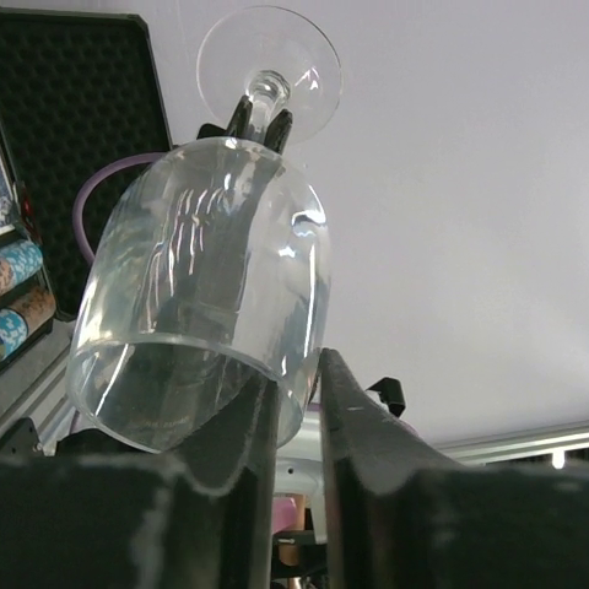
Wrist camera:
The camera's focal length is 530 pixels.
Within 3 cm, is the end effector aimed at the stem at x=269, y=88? Yep.
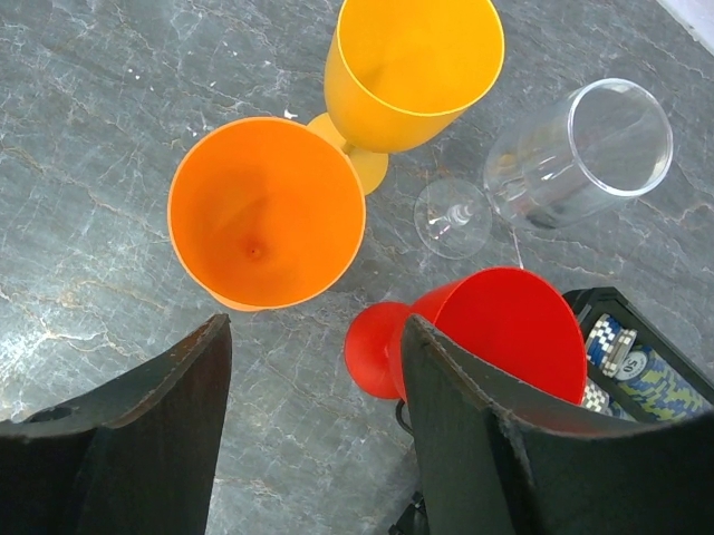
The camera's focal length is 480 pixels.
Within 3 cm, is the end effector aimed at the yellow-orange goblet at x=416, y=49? Nope.
